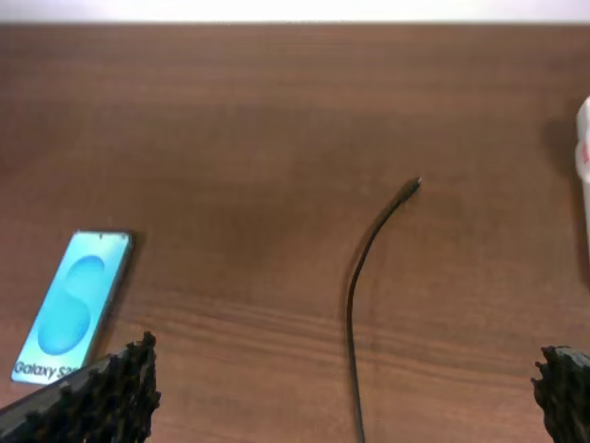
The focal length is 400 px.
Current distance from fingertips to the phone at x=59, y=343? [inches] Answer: Approximately 15 in
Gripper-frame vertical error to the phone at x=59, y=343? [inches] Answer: 7 in down
